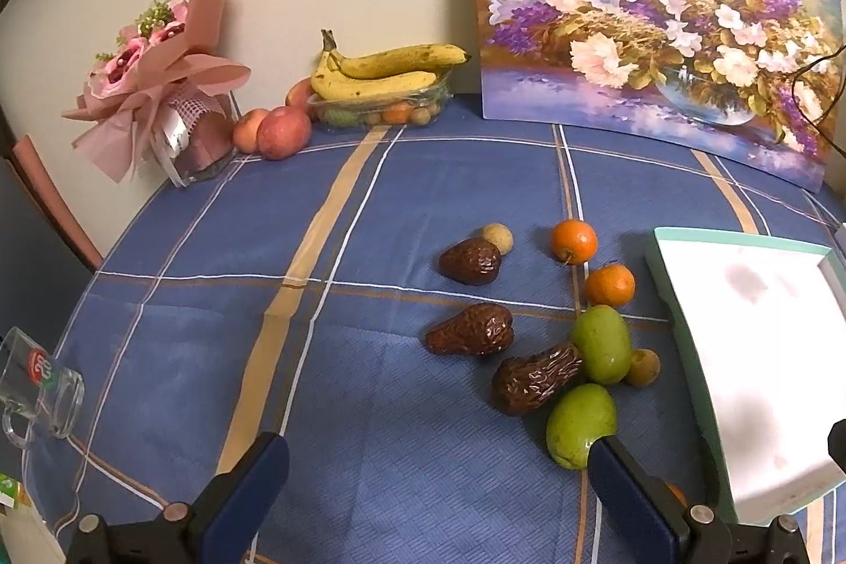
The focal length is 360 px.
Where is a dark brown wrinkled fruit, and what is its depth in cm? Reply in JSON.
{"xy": [480, 328], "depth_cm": 21.4}
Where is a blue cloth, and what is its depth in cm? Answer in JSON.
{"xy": [424, 540], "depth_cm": 17.4}
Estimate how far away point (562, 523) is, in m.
0.170
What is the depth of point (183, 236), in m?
0.355
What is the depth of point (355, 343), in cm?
24.7
